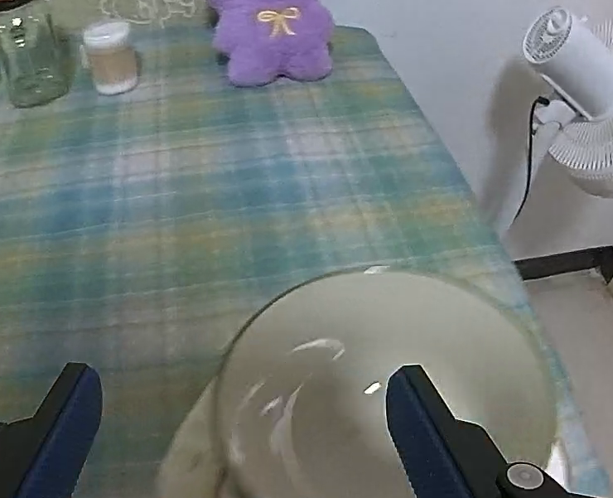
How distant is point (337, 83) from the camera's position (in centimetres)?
55.4

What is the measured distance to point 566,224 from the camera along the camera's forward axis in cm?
116.2

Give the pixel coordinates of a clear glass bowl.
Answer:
[378, 379]

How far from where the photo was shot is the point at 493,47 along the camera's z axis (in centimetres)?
73.8

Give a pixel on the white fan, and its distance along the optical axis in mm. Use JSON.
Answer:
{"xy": [611, 105], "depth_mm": 596}

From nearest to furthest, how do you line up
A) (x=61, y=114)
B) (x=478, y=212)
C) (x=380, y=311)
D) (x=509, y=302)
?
(x=380, y=311) < (x=509, y=302) < (x=478, y=212) < (x=61, y=114)

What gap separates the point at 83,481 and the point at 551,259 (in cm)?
128.6

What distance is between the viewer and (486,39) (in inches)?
28.56

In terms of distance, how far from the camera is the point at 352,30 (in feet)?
2.14

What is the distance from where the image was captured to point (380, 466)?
0.16 m

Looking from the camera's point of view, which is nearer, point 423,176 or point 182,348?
point 182,348

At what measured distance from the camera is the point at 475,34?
2.349 ft

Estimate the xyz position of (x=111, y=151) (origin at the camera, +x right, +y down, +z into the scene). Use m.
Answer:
(-0.185, -0.094, 0.457)

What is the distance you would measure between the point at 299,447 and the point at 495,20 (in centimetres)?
74.4

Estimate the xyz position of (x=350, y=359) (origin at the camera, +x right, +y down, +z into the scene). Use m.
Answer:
(0.018, 0.043, 0.196)

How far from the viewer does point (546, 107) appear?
646 millimetres

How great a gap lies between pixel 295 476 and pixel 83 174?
0.37 metres

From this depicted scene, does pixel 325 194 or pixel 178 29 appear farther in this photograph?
pixel 178 29

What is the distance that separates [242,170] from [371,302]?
0.866 ft
